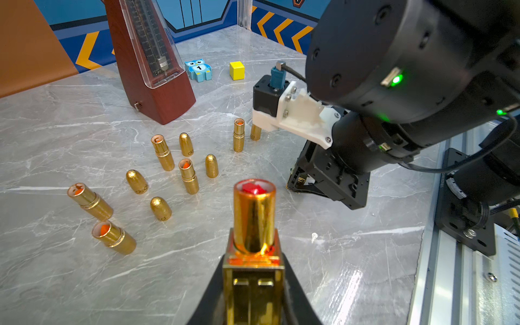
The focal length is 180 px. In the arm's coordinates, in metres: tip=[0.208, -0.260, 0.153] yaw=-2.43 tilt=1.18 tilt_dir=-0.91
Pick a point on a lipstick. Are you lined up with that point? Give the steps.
Lipstick: at (254, 219)
Going straight down, the gripper lands at: (254, 261)
Error right in the picture ≈ -0.004 m
Error up in the picture ≈ 0.003 m
Picture right, in the arm's axes = (cos(yaw), sin(yaw)) = (cos(-2.43), sin(-2.43)) = (-0.757, -0.653)
Picture up, in the arm's axes = (-sin(yaw), cos(yaw)) = (0.653, -0.757)
Move = error right × picture right + error up × picture up = -0.004 × (-0.757, -0.653) + 0.003 × (0.653, -0.757) = (0.005, 0.000) m
Goal = tip + move = (0.208, -0.260) + (0.005, 0.000) = (0.213, -0.260) m
Distance to move = √(0.005² + 0.000²) = 0.005 m
Lined up (within 0.02 m)? 0.005 < 0.02, so yes
